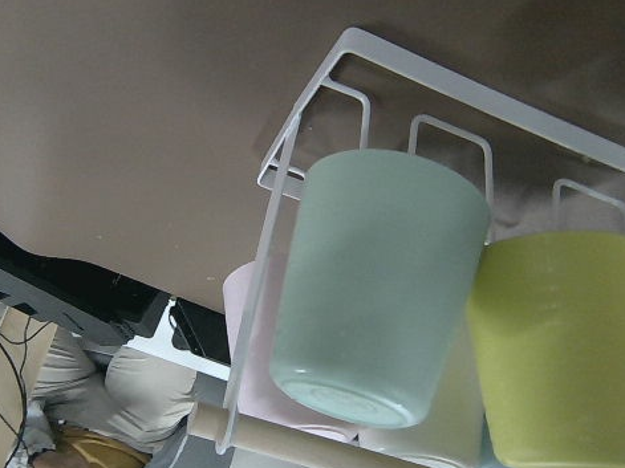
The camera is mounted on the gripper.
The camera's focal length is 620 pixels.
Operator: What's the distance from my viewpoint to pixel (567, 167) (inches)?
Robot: Somewhere near 10.6 in.
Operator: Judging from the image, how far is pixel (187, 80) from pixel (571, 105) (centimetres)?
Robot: Roughly 14.1 cm in a straight line.
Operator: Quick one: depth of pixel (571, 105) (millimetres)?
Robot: Depth: 233 mm.
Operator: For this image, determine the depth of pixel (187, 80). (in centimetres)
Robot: The camera is 22.9 cm from pixel (187, 80).
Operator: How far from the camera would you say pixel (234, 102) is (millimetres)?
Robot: 240 mm from the camera.
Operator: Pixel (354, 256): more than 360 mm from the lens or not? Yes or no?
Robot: No
